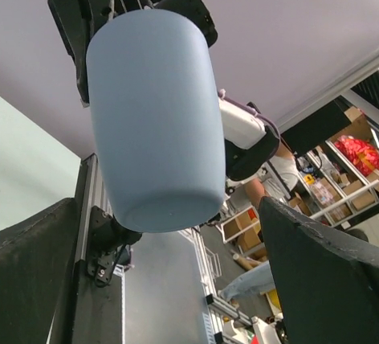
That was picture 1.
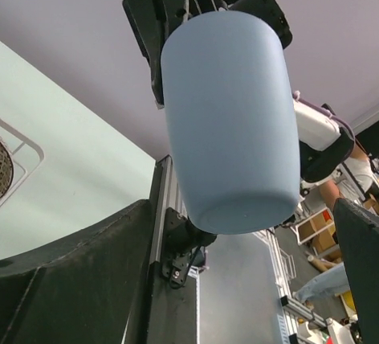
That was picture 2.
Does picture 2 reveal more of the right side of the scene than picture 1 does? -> No.
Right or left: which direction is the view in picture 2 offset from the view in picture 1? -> Left.
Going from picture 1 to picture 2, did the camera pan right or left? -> Left.
